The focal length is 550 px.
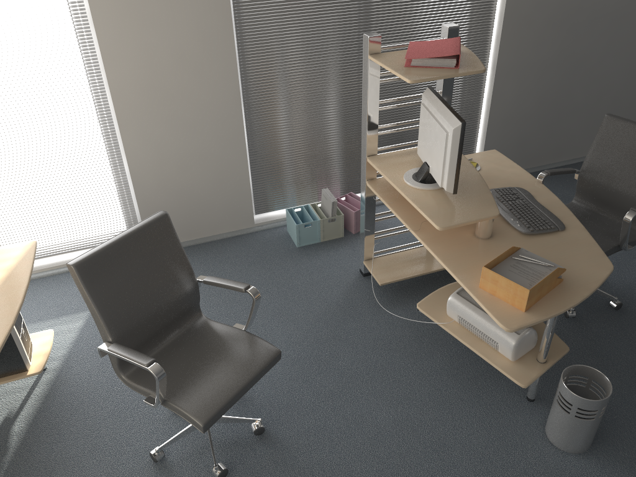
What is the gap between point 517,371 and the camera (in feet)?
8.57

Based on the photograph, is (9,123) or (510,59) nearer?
(9,123)

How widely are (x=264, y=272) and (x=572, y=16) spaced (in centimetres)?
306

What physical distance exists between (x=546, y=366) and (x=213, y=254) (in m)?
2.33

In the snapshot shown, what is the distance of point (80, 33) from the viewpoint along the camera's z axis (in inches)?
129

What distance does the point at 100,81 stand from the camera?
3.37 m

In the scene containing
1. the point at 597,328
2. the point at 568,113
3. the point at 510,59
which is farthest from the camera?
the point at 568,113

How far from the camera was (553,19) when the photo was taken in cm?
418

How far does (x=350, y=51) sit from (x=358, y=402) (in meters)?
2.36

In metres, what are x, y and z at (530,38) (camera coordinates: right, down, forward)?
(1.62, -1.53, 4.20)

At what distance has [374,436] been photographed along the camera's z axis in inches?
105

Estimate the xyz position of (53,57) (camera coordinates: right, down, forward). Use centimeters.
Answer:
(-154, -106, 321)

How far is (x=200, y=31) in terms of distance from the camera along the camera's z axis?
3357 millimetres

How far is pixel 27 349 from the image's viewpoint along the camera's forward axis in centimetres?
288

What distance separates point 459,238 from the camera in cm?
276

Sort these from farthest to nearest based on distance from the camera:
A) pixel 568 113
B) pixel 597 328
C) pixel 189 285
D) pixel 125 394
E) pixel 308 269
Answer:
pixel 568 113, pixel 308 269, pixel 597 328, pixel 125 394, pixel 189 285

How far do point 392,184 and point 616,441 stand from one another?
1.64m

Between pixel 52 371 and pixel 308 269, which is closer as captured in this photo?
pixel 52 371

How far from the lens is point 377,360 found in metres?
3.08

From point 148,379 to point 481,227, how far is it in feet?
5.59

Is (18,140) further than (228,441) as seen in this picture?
Yes

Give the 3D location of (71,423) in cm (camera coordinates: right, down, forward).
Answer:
(-125, 93, 278)

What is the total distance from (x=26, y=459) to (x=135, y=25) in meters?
2.39
